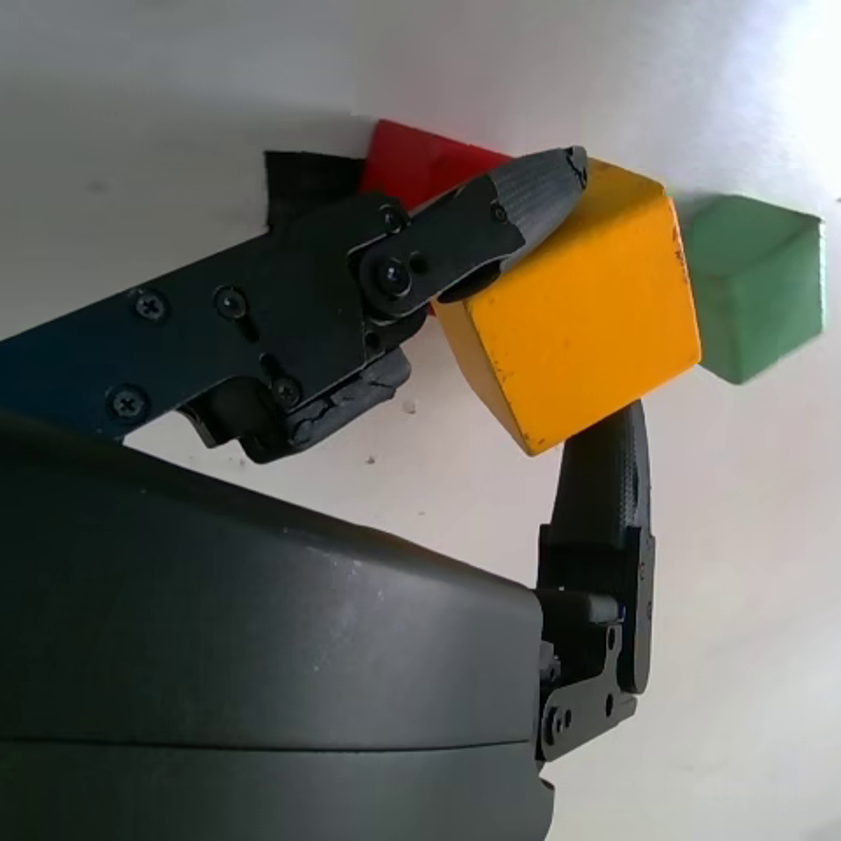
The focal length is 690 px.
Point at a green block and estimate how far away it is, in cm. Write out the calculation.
Pixel: (756, 253)
Edges: (752, 201), (759, 372)
Size in the image = √((759 − 752)² + (372 − 201)²) = 171 px
Real size ≈ 6.7 cm
Depth = focal length × real size / size in the image = 690 × 6.7 / 171 = 27.0 cm
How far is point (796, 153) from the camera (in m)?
0.288
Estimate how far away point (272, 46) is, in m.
0.187
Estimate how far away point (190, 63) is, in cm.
18.1
